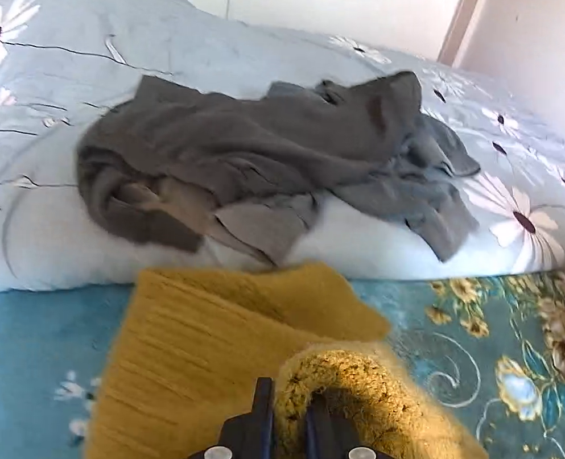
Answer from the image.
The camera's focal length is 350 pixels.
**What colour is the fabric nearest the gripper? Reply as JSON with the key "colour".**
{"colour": "mustard yellow"}

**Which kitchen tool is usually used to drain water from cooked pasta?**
A colander

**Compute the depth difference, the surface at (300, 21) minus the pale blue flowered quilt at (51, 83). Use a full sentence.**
The difference in camera distance, the surface at (300, 21) minus the pale blue flowered quilt at (51, 83), is 79.9 cm.

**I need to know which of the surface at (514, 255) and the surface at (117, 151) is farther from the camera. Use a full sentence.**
Given the surface at (514, 255) and the surface at (117, 151), the farther one from the lens is the surface at (514, 255).

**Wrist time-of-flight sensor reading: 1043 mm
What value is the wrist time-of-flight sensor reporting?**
The wrist time-of-flight sensor is reporting 1043 mm.

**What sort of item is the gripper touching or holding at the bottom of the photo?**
The gripper is at a piece of thick, soft fabric.

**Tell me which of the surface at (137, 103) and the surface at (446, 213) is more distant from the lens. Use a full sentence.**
For the surface at (137, 103) versus the surface at (446, 213), the deeper object is the surface at (137, 103).

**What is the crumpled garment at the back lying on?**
It is lying on a pale bed cover with a flower pattern.

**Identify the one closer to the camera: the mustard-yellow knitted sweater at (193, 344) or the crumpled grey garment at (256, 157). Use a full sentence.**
Weighing the mustard-yellow knitted sweater at (193, 344) against the crumpled grey garment at (256, 157) for camera distance, the nearer is the mustard-yellow knitted sweater.

